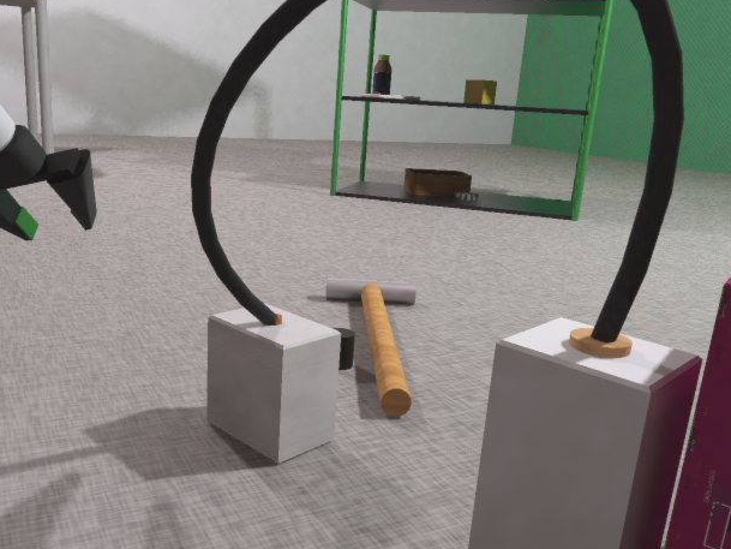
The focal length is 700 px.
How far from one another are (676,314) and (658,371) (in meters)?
0.670

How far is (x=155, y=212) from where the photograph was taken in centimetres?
137.2

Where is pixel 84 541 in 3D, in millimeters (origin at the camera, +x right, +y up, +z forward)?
(-157, -149, 381)

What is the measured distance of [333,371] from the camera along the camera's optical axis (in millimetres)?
501

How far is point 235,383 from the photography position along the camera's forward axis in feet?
1.635

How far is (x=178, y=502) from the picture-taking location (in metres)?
0.426

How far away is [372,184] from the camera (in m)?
1.944

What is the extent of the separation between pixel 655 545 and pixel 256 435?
0.849 ft

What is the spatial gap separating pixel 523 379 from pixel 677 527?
8.7 centimetres

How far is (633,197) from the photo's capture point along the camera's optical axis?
6.945ft

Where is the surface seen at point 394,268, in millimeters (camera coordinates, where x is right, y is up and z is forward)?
(42, 9, 1060)

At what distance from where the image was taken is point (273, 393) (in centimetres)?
47.1

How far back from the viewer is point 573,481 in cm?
32.7

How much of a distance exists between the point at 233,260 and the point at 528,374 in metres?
0.758

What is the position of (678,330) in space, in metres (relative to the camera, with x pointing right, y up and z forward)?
(0.370, -0.067, 0.860)

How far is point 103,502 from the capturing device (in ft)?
1.372
